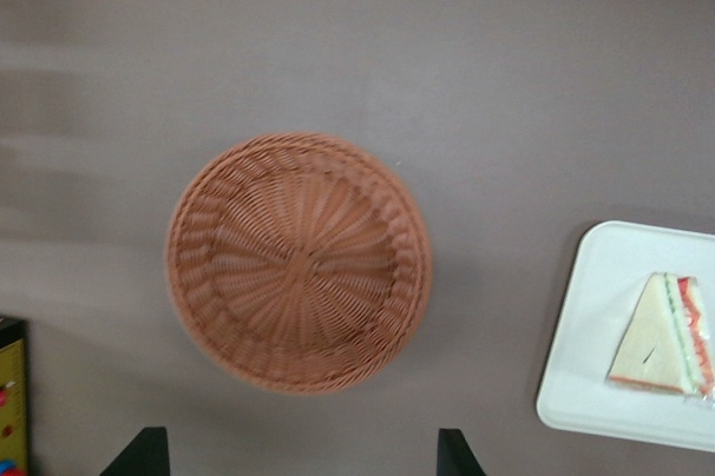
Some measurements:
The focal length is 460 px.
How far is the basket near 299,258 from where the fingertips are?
386 mm
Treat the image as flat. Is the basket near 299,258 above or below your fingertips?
above
